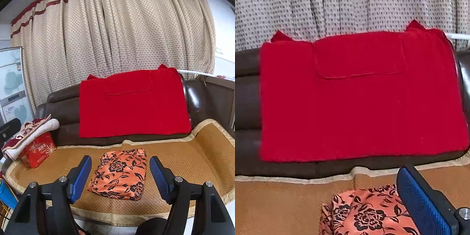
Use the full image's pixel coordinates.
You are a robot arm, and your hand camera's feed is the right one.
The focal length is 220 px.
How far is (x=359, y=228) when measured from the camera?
0.495 meters

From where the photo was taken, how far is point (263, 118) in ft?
2.770

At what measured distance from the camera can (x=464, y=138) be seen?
91.5 cm

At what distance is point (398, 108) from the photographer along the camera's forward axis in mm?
905

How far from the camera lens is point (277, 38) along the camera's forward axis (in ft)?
3.401

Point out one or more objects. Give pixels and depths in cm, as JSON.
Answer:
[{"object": "woven mat", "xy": [259, 226], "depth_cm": 56.1}]

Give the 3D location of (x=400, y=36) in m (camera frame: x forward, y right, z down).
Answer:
(0.981, 0.239, -0.371)

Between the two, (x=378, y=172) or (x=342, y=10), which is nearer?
(x=378, y=172)

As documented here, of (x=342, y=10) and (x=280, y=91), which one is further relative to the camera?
(x=342, y=10)

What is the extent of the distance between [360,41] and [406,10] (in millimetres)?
468

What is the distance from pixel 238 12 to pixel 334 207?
3.518 ft

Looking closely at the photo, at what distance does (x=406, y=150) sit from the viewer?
2.854ft

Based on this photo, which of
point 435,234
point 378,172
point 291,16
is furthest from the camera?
point 291,16

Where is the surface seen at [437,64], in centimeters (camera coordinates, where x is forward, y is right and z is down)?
(96.8, 41.3, -23.6)

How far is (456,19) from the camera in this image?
1217 mm

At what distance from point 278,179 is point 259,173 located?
89 millimetres

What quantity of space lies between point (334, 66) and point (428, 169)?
22.80 inches

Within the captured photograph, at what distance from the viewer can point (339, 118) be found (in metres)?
0.878
